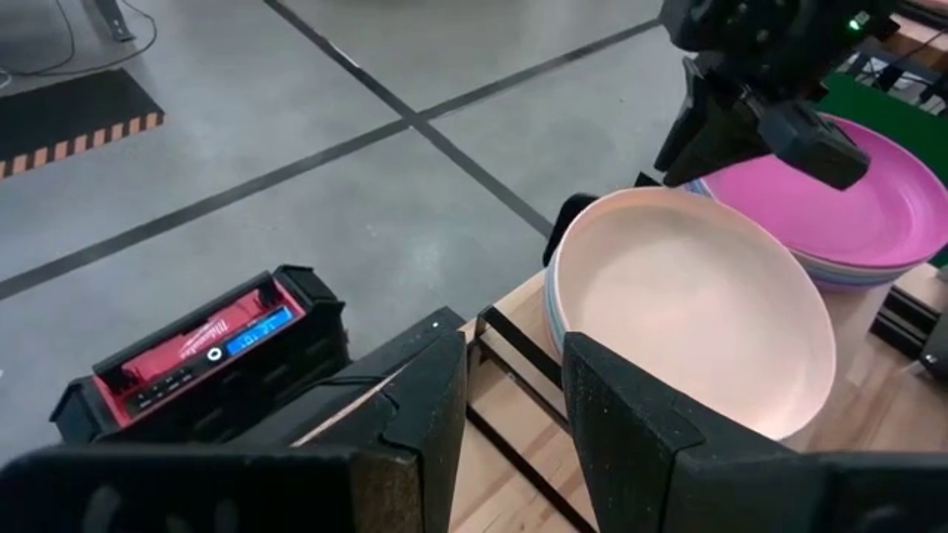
To center the gripper on the magenta plate at (874, 224), go left or right?
Answer:
Right for the magenta plate at (874, 224).
From the fingertips, how far forward (along the gripper axis) is the pale pink plate at (683, 287), in millimetres?
Answer:
Still 214 millimeters.
How far forward must the end effector still travel before its fingertips draw level with the magenta plate at (874, 224), in millimetres?
Answer:
Approx. 282 millimeters.
In order to align with the pale pink plate at (683, 287), should the arm translate left or right?
Answer:
Confirmed: right.
